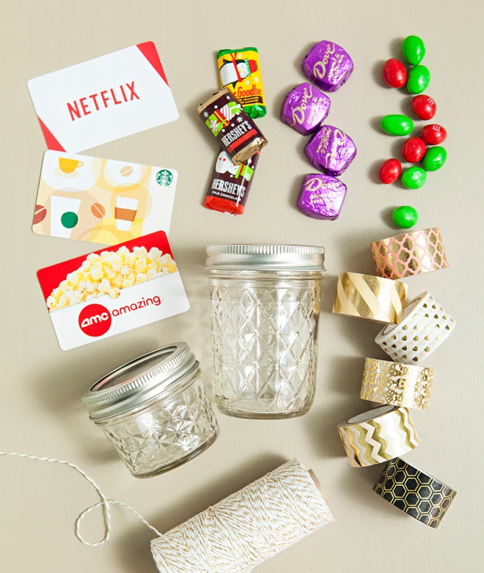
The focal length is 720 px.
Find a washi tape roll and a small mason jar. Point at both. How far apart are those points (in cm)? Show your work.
Washi tape roll: pixel (378, 435), depth ≈ 44.9 cm
Small mason jar: pixel (264, 327), depth ≈ 44.9 cm
Difference in the image plane ≈ 9.8 cm
Depth difference = 44.9 - 44.9 = 0.0 cm
Distance = √(difference in the image plane² + depth difference²) = √(9.8² + 0.0²) = 9.8 cm
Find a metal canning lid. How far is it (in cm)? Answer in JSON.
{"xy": [265, 256], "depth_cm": 42.4}
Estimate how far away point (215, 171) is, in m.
0.472
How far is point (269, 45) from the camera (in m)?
0.477
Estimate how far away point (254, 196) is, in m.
0.479
